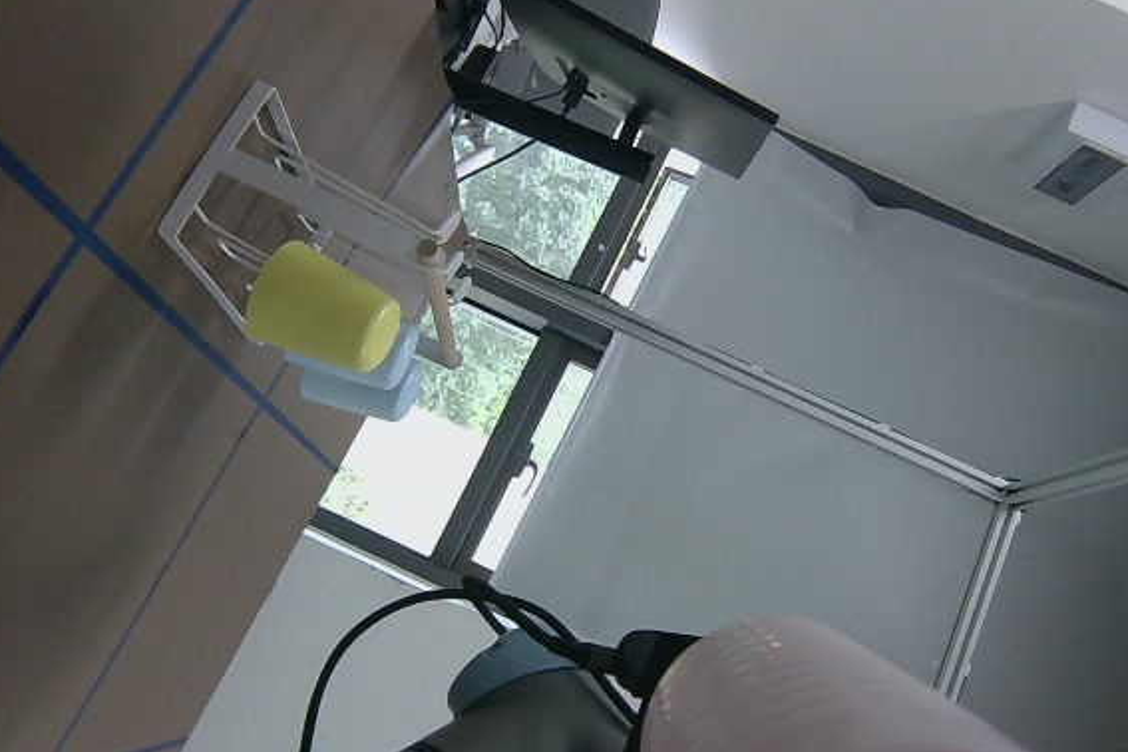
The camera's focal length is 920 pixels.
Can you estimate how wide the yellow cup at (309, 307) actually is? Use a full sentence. The true width of the yellow cup at (309, 307) is 6.5 cm.
